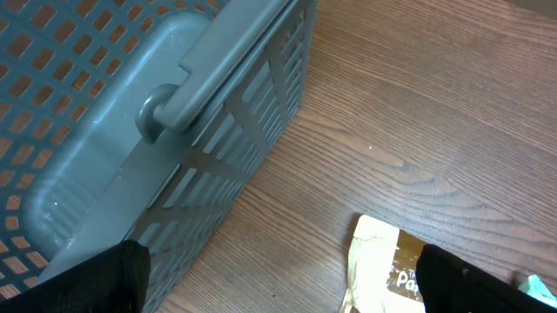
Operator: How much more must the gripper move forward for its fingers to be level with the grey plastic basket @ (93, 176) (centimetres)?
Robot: 24.8 cm
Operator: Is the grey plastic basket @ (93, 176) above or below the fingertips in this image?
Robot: Above
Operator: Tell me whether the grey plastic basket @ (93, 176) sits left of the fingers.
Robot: Yes
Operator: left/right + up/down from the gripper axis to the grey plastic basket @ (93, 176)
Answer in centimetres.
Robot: 24.5 cm to the left, 11.4 cm down
